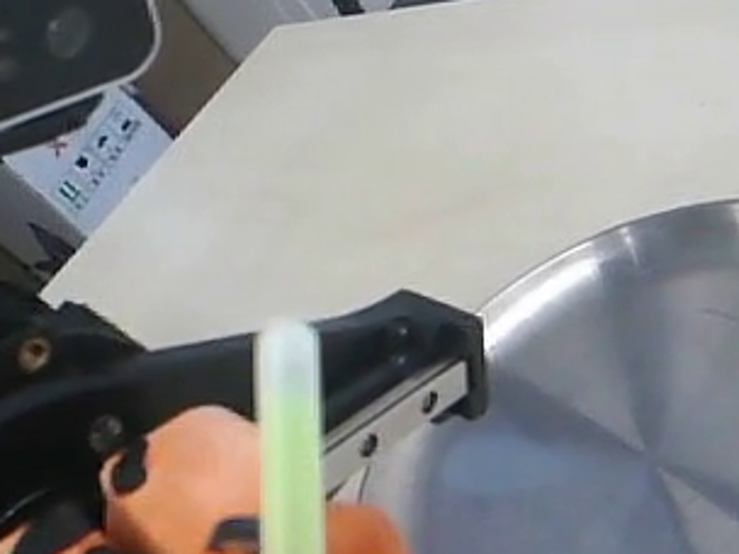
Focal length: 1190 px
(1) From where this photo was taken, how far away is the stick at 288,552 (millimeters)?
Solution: Close to 91 millimeters.
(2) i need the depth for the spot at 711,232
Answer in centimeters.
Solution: It's roughly 51.6 centimeters from the lens.
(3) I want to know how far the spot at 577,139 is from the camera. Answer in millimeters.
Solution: I'd say 643 millimeters.
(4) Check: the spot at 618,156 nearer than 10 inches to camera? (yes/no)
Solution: No
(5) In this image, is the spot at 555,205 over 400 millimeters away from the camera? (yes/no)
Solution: Yes
